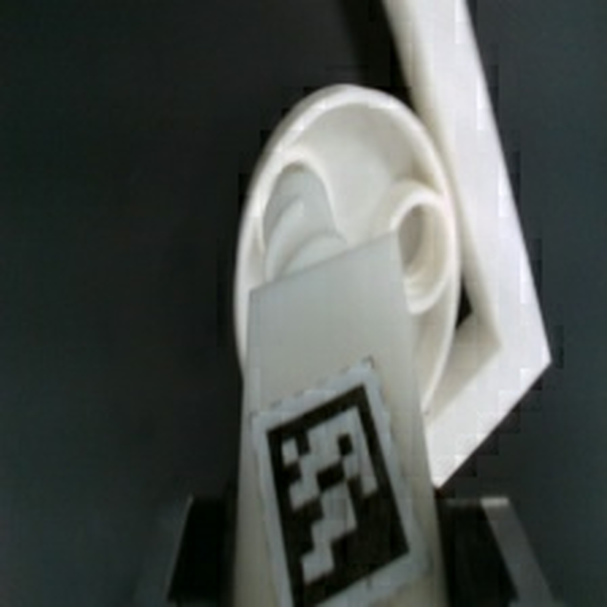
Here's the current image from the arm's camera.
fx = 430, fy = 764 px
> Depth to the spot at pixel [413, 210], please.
around 20.7 cm
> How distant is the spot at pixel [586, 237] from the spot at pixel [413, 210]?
around 10.1 cm
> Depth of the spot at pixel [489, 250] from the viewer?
around 19.4 cm
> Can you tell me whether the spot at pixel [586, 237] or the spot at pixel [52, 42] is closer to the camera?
the spot at pixel [52, 42]
